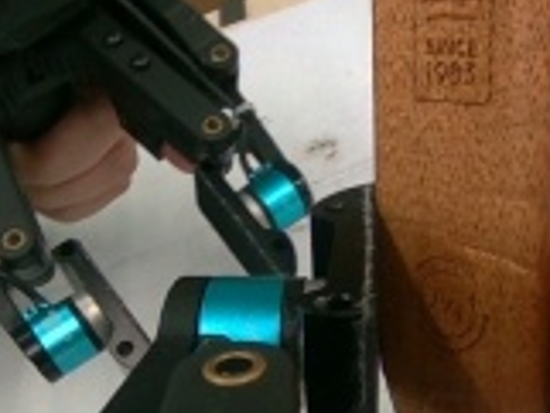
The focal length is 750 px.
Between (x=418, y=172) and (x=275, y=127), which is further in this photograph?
(x=275, y=127)

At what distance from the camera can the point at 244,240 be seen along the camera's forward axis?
185 mm

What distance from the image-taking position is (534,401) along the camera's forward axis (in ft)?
0.273

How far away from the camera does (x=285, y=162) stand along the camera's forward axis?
19.8 cm

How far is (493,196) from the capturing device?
80 millimetres

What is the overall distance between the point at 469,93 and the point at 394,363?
1.34 inches

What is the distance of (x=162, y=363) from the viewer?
0.078 m

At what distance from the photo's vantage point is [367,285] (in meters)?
0.077

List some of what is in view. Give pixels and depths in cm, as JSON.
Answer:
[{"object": "grip", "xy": [469, 349], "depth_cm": 8.4}, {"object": "spatula", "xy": [479, 121], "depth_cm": 7.9}]

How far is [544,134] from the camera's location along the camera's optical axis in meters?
0.078

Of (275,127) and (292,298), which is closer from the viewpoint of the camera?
(292,298)

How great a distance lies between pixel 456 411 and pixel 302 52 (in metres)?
0.373

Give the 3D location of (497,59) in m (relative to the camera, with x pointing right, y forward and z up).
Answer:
(0.024, 0.077, 0.016)

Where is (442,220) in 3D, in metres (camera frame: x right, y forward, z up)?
(0.019, 0.083, -0.002)

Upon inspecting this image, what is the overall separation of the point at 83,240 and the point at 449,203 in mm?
312

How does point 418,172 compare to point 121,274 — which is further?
point 121,274

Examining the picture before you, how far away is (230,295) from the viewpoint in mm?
84
